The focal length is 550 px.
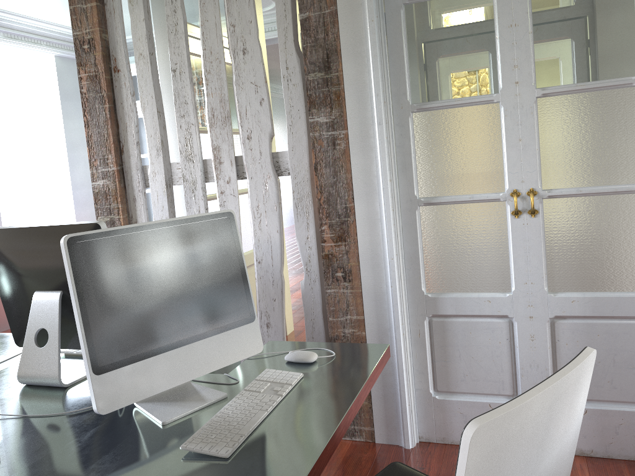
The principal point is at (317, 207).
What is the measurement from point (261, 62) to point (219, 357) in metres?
1.57

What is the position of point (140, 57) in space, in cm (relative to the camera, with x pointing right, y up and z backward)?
(-91, 77, -282)

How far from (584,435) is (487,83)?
1.52 m

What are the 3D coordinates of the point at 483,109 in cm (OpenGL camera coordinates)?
(70, 41, -230)

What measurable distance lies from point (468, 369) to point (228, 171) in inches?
57.3

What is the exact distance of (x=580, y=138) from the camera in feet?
7.18

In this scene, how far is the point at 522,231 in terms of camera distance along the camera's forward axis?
7.50 ft

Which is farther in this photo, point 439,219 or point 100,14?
point 100,14

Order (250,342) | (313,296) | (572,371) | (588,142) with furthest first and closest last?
(313,296)
(588,142)
(250,342)
(572,371)

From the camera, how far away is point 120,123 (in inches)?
114

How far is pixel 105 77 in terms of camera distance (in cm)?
286

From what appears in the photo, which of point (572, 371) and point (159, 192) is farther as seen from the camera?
point (159, 192)

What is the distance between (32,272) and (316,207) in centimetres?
127

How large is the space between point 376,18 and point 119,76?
140 centimetres

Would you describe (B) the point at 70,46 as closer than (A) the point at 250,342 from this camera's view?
No

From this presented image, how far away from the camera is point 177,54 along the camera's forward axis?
275cm

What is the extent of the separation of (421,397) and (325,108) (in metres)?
1.39

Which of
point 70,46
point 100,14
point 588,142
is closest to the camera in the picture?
point 588,142

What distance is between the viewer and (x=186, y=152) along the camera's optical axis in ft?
9.16

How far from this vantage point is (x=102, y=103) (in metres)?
2.88

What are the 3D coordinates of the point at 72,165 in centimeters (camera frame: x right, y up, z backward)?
(-280, 47, -627)

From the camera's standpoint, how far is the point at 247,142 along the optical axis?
8.76ft

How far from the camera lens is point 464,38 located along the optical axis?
90.4 inches
